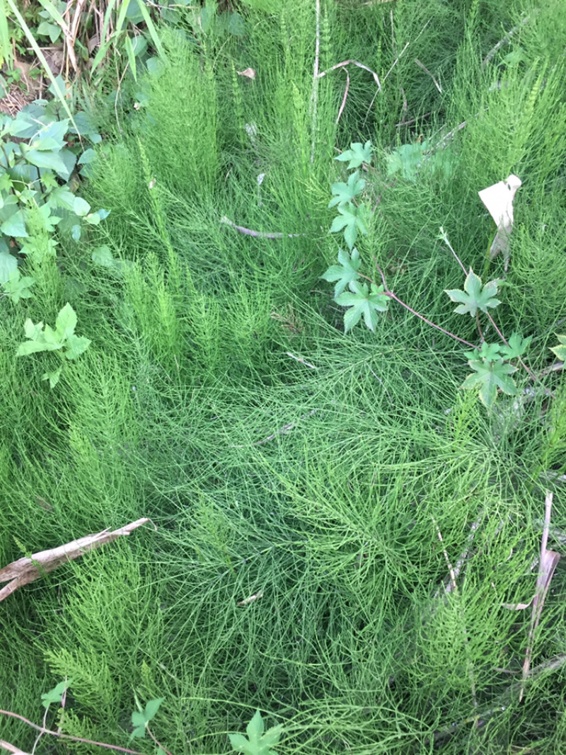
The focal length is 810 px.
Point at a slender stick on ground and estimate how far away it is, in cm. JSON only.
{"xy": [260, 233], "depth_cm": 155.7}
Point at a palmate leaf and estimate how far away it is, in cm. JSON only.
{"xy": [489, 375], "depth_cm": 123.4}
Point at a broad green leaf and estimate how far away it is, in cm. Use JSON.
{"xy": [475, 295], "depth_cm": 129.1}
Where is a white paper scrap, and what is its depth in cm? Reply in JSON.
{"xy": [501, 213], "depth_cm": 131.6}
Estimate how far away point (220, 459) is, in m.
1.331
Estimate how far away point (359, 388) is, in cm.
137.0
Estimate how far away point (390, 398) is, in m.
1.323
